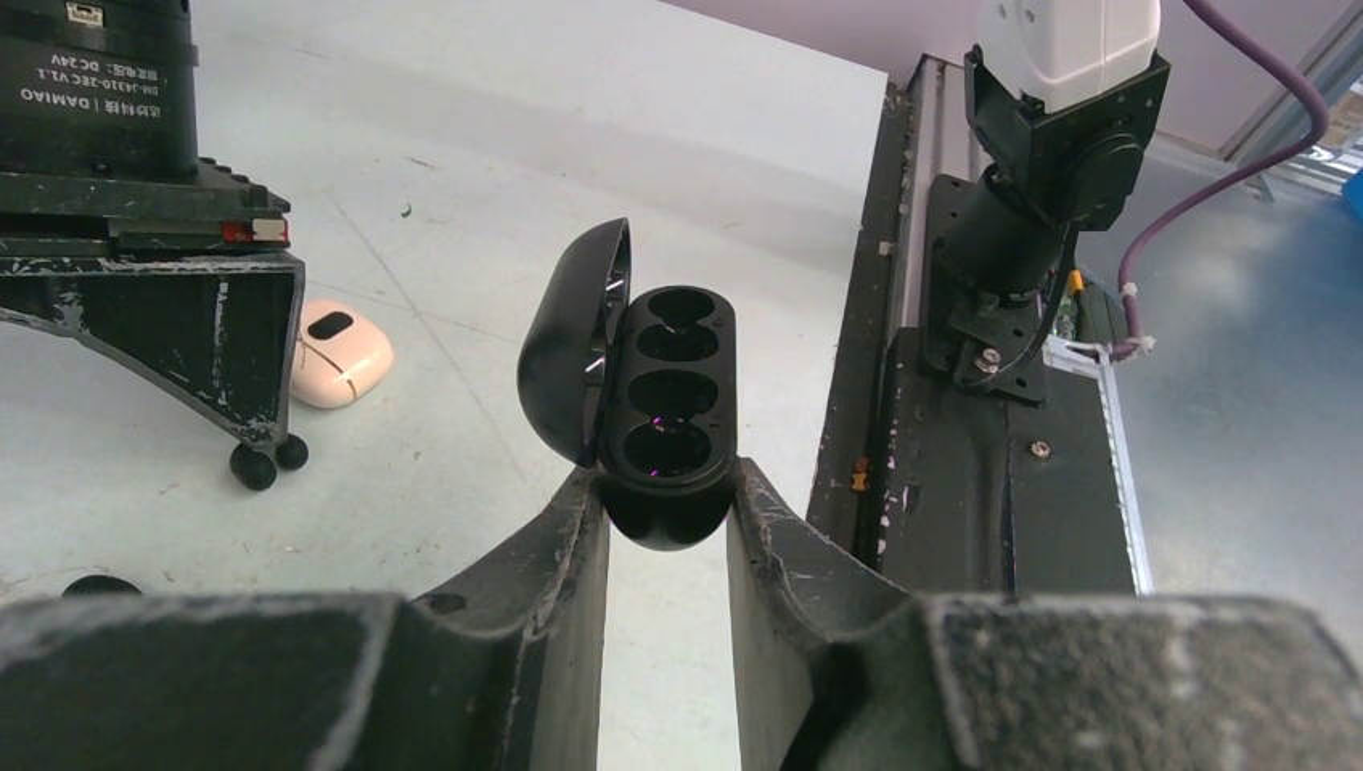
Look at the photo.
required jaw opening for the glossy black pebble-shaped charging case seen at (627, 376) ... 2.0 inches
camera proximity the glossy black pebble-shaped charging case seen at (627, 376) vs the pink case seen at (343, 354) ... the glossy black pebble-shaped charging case
